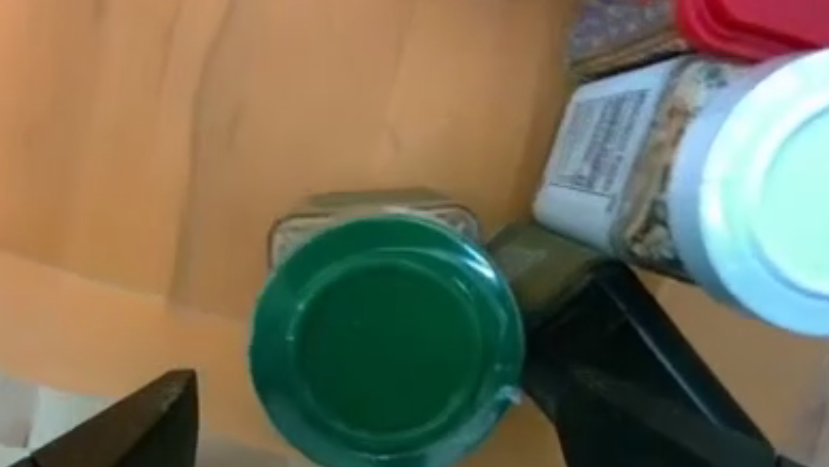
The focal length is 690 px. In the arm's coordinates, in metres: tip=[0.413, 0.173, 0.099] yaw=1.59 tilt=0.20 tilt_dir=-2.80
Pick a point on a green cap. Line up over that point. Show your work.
Green cap: pixel (388, 333)
Going straight down, the gripper lands at: (381, 395)
Error right in the picture: about 0.001 m
Error up in the picture: about 0.010 m
Picture right, in the arm's axes = (cos(yaw), sin(yaw)) = (cos(1.59), sin(1.59)) = (-0.019, 1.000)
Picture up, in the arm's axes = (-sin(yaw), cos(yaw)) = (-1.000, -0.019)
Move = error right * picture right + error up * picture up = 0.001 * (-0.019, 1.000) + 0.010 * (-1.000, -0.019) = (-0.010, 0.001) m
Target = tip + move = (0.413, 0.173) + (-0.010, 0.001) = (0.403, 0.174) m
Length of the move = sqrt((-0.010)^2 + 0.001^2) = 0.010 m
Lined up already (within 0.02 m)? 0.010 < 0.02, so yes
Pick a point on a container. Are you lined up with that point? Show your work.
Container: pixel (776, 180)
Going straight down, the gripper lands at: (381, 395)
Error right in the picture: about 0.059 m
Error up in the picture: about 0.034 m
Picture right, in the arm's axes = (cos(yaw), sin(yaw)) = (cos(1.59), sin(1.59)) = (-0.019, 1.000)
Picture up, in the arm's axes = (-sin(yaw), cos(yaw)) = (-1.000, -0.019)
Move = error right * picture right + error up * picture up = 0.059 * (-0.019, 1.000) + 0.034 * (-1.000, -0.019) = (-0.035, 0.058) m
Target = tip + move = (0.413, 0.173) + (-0.035, 0.058) = (0.378, 0.231) m
Length of the move = sqrt((-0.035)^2 + 0.058^2) = 0.068 m
Lined up (within 0.02 m)? 0.068 >= 0.02, so no
